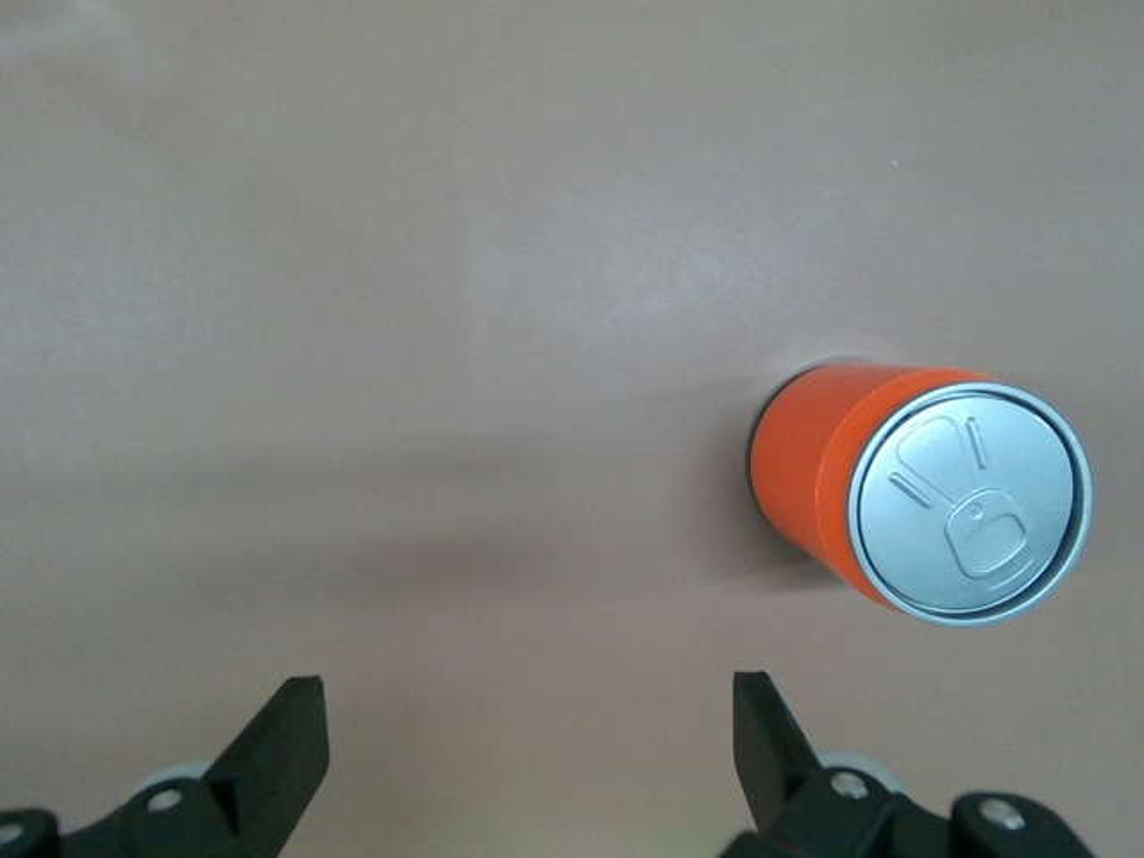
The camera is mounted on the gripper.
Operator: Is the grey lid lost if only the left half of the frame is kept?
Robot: yes
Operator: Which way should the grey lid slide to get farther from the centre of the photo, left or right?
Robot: right
